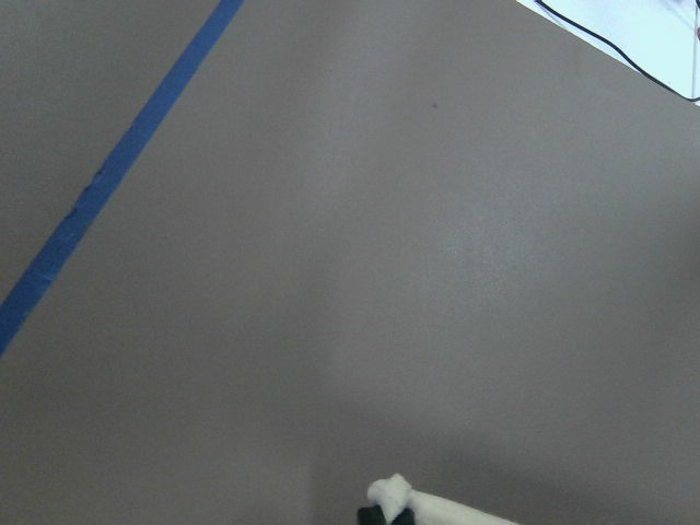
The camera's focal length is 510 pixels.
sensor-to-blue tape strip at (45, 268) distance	19.3 cm
